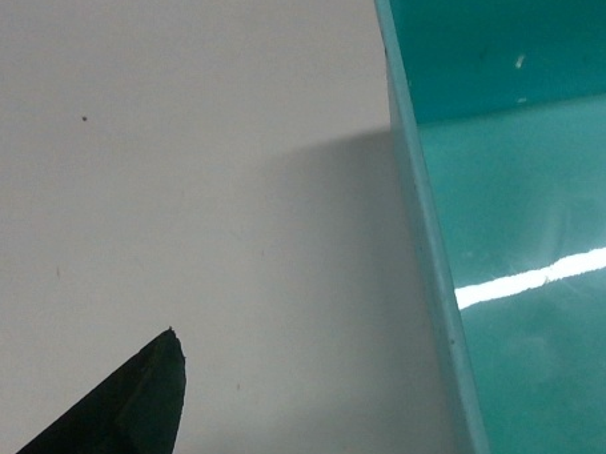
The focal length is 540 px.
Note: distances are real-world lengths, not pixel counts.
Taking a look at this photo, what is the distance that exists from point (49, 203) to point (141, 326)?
7.5cm

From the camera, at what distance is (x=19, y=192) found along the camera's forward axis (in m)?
0.26

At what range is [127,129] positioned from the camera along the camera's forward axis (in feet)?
0.88

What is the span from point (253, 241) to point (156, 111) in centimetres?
8.4

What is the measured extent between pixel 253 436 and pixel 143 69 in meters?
0.18

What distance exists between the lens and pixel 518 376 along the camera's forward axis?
20.8cm

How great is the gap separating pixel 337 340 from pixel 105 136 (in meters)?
0.15

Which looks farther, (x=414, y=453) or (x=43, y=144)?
(x=43, y=144)

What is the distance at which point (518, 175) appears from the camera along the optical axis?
0.23 m

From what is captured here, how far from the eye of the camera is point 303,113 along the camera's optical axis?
0.26 m

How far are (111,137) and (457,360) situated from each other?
0.689 ft

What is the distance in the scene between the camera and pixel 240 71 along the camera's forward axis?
0.906 ft

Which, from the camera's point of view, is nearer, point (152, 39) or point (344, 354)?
point (344, 354)

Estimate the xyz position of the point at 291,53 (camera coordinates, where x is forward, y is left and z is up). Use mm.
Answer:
(277, 6, 88)

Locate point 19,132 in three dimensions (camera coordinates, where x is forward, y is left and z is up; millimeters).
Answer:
(274, 135, 45)

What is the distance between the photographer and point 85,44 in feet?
0.95

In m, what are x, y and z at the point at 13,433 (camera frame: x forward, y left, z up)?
(0.229, 0.115, -0.083)

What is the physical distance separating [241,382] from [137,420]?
146mm

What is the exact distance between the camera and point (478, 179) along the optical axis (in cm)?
23.2

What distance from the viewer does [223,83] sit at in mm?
274

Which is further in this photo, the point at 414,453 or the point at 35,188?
the point at 35,188
